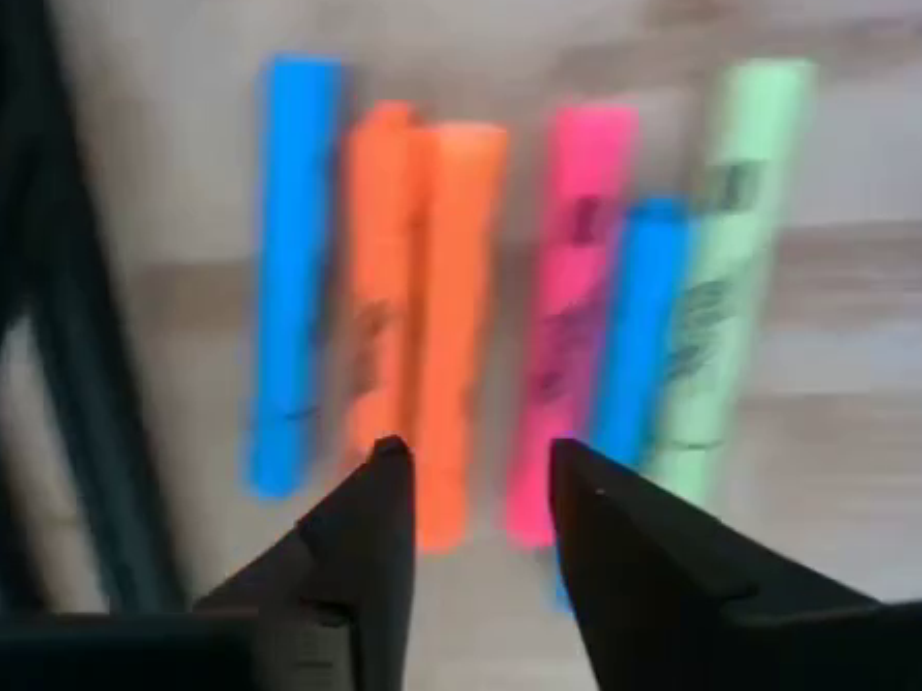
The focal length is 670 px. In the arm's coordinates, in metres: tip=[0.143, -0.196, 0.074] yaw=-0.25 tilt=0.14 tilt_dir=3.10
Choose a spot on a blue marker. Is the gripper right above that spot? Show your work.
Blue marker: pixel (304, 83)
Going straight down, the gripper lands at: (491, 318)
Offset right in the picture ~ -0.048 m
Offset up in the picture ~ 0.058 m
Picture right, in the arm's axes = (cos(yaw), sin(yaw)) = (cos(-0.25), sin(-0.25)) = (0.969, -0.247)
Picture up, in the arm's axes = (-sin(yaw), cos(yaw)) = (0.247, 0.969)
Move = offset right * picture right + offset up * picture up = -0.048 * (0.969, -0.247) + 0.058 * (0.247, 0.969) = (-0.032, 0.068) m
Target = tip + move = (0.143, -0.196) + (-0.032, 0.068) = (0.111, -0.128) m
Length of the move = sqrt((-0.032)**2 + 0.068**2) = 0.075 m
Lined up (within 0.02 m)? 0.075 >= 0.02, so no
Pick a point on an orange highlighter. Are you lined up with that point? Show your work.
Orange highlighter: pixel (470, 143)
Going straight down, the gripper lands at: (491, 318)
Offset right in the picture ~ -0.007 m
Offset up in the picture ~ 0.045 m
Picture right, in the arm's axes = (cos(yaw), sin(yaw)) = (cos(-0.25), sin(-0.25)) = (0.969, -0.247)
Picture up, in the arm's axes = (-sin(yaw), cos(yaw)) = (0.247, 0.969)
Move = offset right * picture right + offset up * picture up = -0.007 * (0.969, -0.247) + 0.045 * (0.247, 0.969) = (0.004, 0.045) m
Target = tip + move = (0.143, -0.196) + (0.004, 0.045) = (0.147, -0.151) m
Length of the move = sqrt(0.004**2 + 0.045**2) = 0.045 m
Lined up (within 0.02 m)? 0.045 >= 0.02, so no
